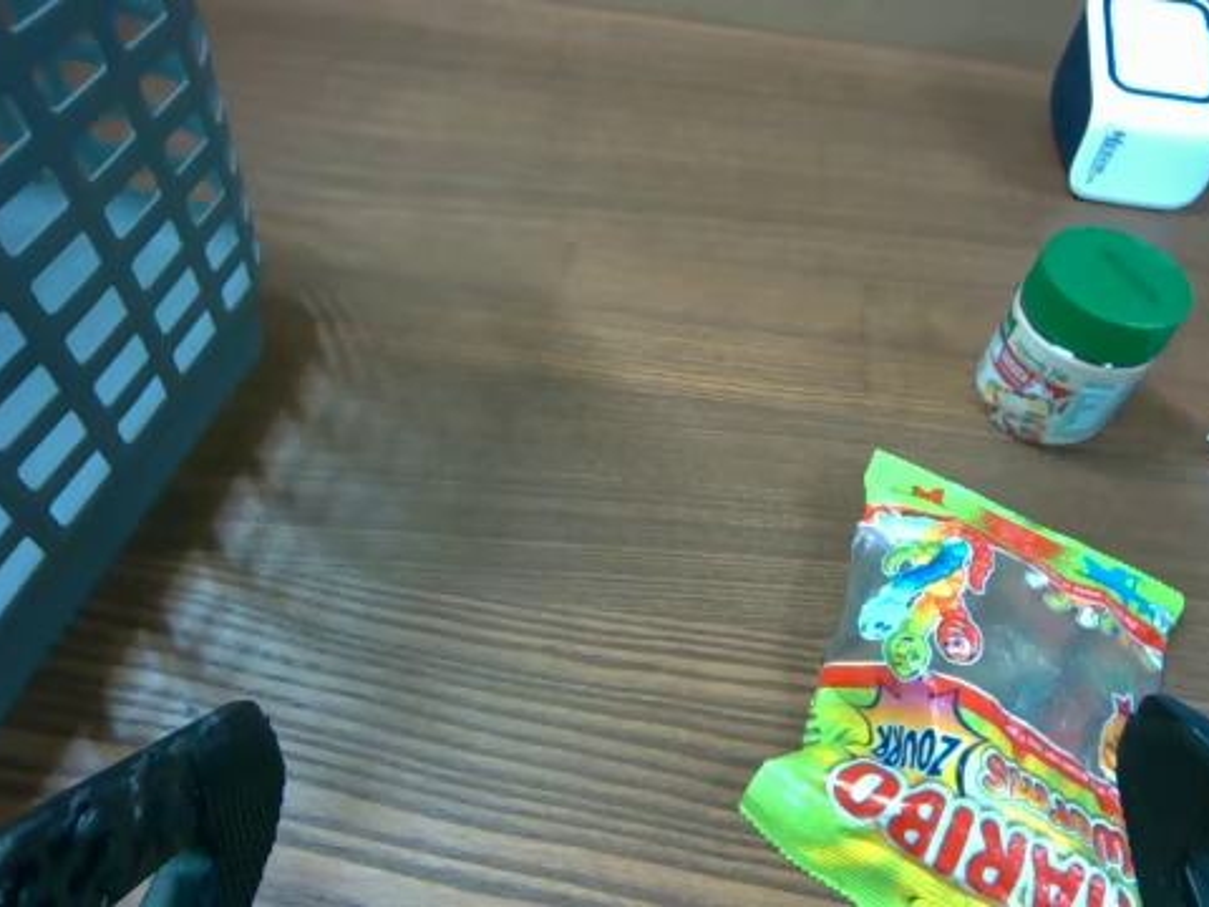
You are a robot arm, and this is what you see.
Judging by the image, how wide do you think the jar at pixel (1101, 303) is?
Somewhere near 0.064 metres.
